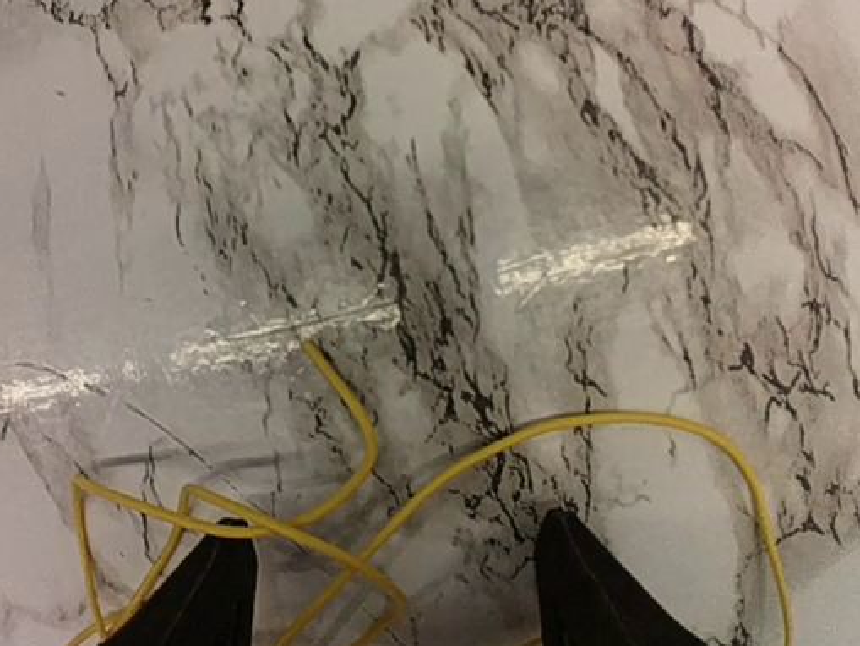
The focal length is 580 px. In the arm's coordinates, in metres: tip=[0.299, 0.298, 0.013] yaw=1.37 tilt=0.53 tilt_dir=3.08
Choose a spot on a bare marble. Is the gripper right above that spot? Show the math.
Bare marble: at (549, 131)
Where the gripper would land: (399, 540)
Offset right in the image ≈ 0.028 m
Offset up in the image ≈ 0.073 m
Image right, in the arm's axes = (cos(yaw), sin(yaw)) = (cos(1.37), sin(1.37)) = (0.199, 0.980)
Image up, in the arm's axes = (-sin(yaw), cos(yaw)) = (-0.980, 0.199)
Move = offset right × image right + offset up × image up = 0.028 × (0.199, 0.980) + 0.073 × (-0.980, 0.199) = (-0.066, 0.042) m
Goal = tip + move = (0.299, 0.298) + (-0.066, 0.042) = (0.233, 0.340) m
Length of the move = √((-0.066)² + 0.042²) = 0.078 m
Lined up (within 0.02 m)? 0.078 ≥ 0.02, so no
